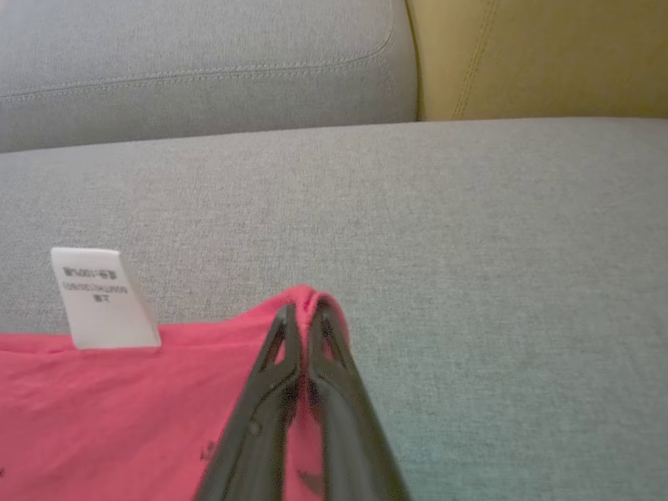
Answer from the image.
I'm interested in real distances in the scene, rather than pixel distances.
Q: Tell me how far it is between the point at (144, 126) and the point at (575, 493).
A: 46.8 centimetres
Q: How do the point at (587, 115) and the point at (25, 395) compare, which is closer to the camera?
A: The point at (25, 395)
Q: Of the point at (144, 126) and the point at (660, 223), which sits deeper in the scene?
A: The point at (144, 126)
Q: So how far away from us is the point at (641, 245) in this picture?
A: 22.4 centimetres
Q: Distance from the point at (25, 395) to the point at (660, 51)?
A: 49.2 centimetres
